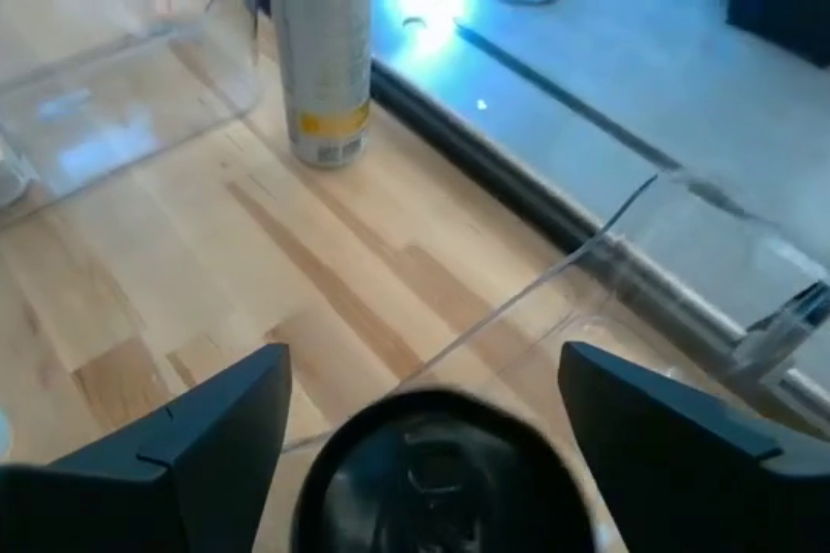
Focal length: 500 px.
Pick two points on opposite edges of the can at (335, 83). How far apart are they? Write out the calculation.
True size ~ 5.3 cm
Edge pixels: (283, 83), (369, 83)
Size in the image = 369 - 283 = 86 px
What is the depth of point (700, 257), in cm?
31.8
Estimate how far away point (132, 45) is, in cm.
42.0
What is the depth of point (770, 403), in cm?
26.5
